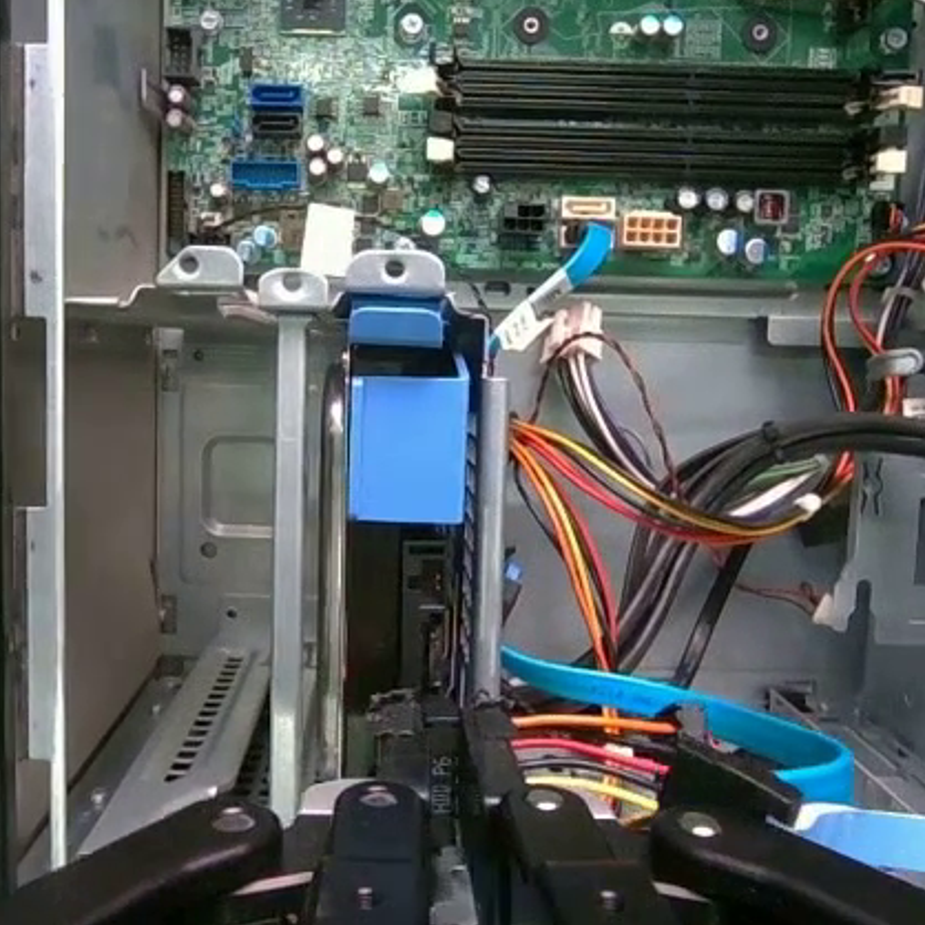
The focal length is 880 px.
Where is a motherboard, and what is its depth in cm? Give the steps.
Location: (476, 67)
Endpoints: (160, 73), (910, 83)
Apparent size = √((910 − 160)² + (83 − 73)²) = 750 px
Actual size ≈ 23.7 cm
Distance = focal length × actual size / apparent size = 880 × 23.7 / 750 = 27.8 cm
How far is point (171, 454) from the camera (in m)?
0.312
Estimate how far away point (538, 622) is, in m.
0.315
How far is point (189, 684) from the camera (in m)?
0.273
